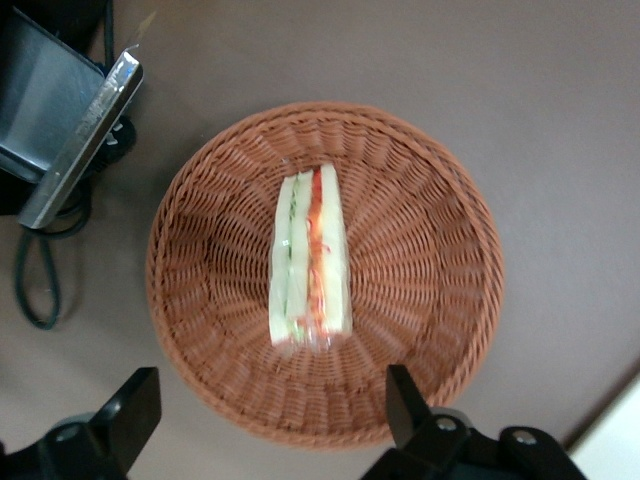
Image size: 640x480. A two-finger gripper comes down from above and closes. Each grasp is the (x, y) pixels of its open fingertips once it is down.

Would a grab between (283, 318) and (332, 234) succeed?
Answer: No

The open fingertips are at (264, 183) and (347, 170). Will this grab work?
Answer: No

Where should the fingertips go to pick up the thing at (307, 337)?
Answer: [[257, 276], [357, 263]]

